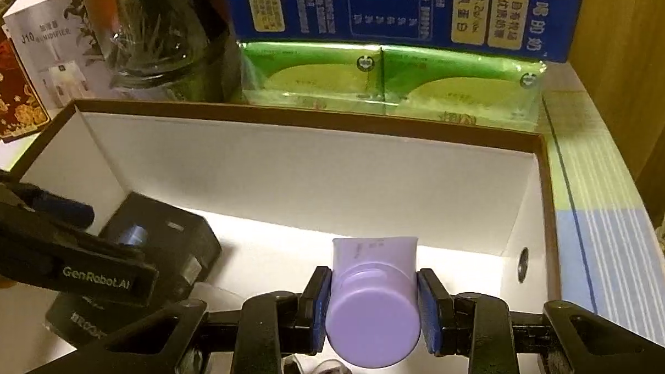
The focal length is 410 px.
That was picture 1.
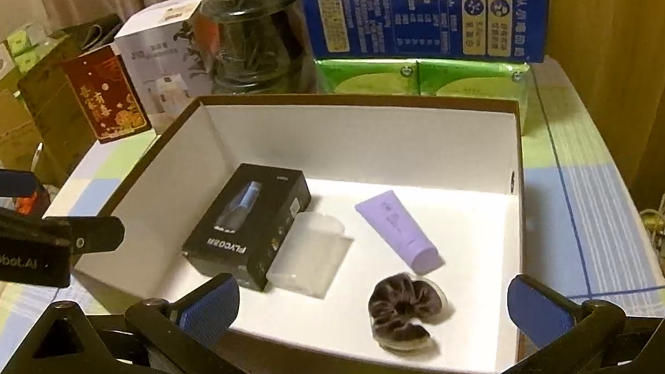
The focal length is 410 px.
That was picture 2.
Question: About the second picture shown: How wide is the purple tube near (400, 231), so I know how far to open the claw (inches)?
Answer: approximately 1.3 inches

